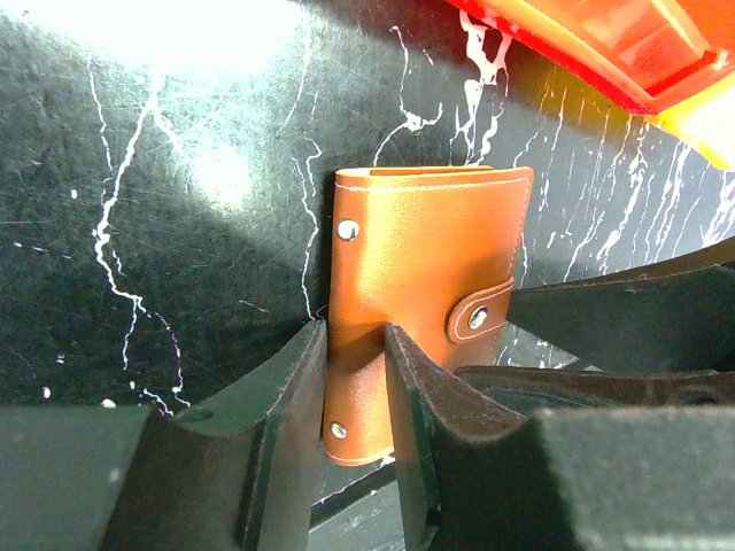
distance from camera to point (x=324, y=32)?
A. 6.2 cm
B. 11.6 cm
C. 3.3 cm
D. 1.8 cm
B
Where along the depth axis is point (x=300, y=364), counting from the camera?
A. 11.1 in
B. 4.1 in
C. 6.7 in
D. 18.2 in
B
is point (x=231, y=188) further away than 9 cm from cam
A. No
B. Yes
B
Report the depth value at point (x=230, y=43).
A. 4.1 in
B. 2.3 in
A
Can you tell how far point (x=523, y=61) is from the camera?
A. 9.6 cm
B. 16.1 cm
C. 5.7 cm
B
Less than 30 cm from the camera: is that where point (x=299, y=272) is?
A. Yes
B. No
A
